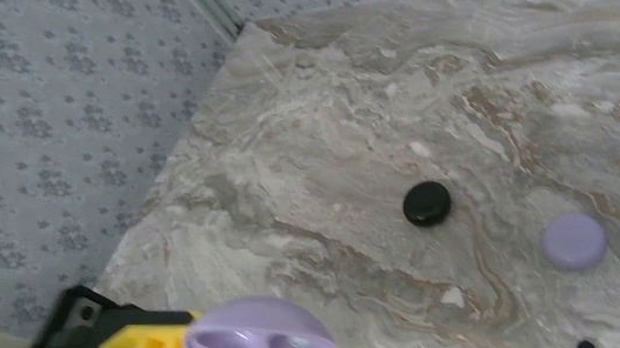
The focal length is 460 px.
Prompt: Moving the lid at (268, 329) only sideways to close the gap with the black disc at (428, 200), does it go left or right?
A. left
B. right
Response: B

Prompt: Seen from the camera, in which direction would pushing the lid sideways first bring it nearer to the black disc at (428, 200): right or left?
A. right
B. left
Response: A

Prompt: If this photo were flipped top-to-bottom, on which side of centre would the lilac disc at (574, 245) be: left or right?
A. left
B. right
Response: B

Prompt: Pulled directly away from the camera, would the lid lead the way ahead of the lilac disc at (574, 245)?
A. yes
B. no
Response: B

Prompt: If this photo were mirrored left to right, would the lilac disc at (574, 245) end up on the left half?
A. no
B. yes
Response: B

